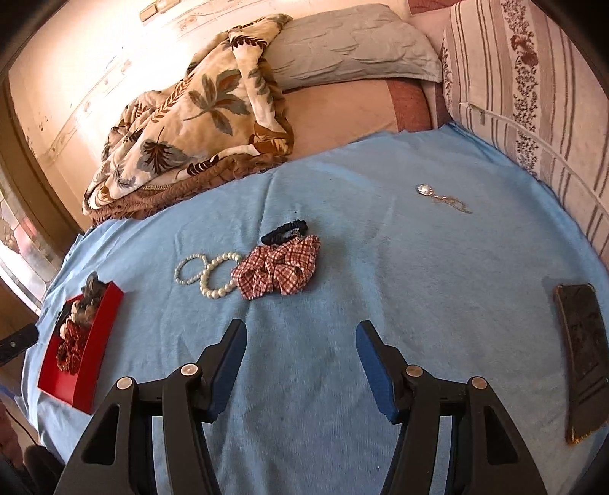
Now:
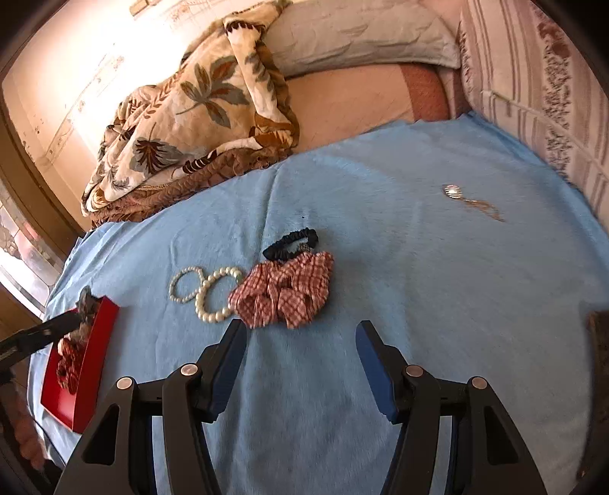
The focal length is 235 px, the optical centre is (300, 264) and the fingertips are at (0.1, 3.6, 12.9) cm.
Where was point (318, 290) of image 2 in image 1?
[306, 265]
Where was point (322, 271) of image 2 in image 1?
[310, 250]
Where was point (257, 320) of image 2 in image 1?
[255, 291]
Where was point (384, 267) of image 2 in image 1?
[361, 248]
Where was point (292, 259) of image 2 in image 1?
[285, 242]
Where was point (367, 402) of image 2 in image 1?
[348, 352]
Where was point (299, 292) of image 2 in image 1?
[291, 266]
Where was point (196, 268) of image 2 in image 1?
[200, 255]
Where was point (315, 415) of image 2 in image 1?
[304, 368]
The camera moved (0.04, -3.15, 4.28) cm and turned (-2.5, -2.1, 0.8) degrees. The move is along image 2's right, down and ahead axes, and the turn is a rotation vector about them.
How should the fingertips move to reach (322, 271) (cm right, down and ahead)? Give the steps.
Same point in image 1: (310, 250)
Lens distortion: small
With the camera's turn undone = (310, 250) rotated by (2.5, 2.1, -0.8) degrees = (318, 239)
Parallax in y = 239 - 271 = -32 px
Pixels from centre = 239 - 264 = -25 px
Depth = (focal length * move down - pixels from centre * move ahead) / parallax = (235 * (-3.15) - (-25) * 4.28) / (-32) = (-740.25 - (-107)) / (-32) = -633.25 / (-32) = 19.8 cm
Right of the camera = (x - centre x) * depth / focal length = (322 - 300) * 19.8 / 235 = 1.9 cm
Down from the camera = (y - centre y) * depth / focal length = (271 - 264) * 19.8 / 235 = 0.6 cm
From the fingertips = (right, down, depth) - fingertips = (1.9, 0.6, 19.8) - (0.1, 3.6, 12.9) = (1.8, -3.0, 6.9) cm
If I closed now, would that point be between the fingertips? no
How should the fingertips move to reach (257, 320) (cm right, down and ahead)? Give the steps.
Same point in image 1: (255, 291)
Lens distortion: small
With the camera's turn undone = (255, 291) rotated by (2.5, 2.1, -0.8) degrees = (264, 281)
Parallax in y = 281 - 320 = -39 px
Pixels from centre = 281 - 264 = 17 px
Depth = (focal length * move down - pixels from centre * move ahead) / parallax = (235 * (-3.15) - 17 * 4.28) / (-39) = (-740.25 - 72.76) / (-39) = -813.01 / (-39) = 20.8 cm
Right of the camera: about -4.0 cm
Down from the camera: about 5.1 cm
From the fingertips = (right, down, depth) - fingertips = (-4.0, 5.1, 20.8) - (0.1, 3.6, 12.9) = (-4.1, 1.5, 7.9) cm
If I closed now, would that point be between the fingertips? no
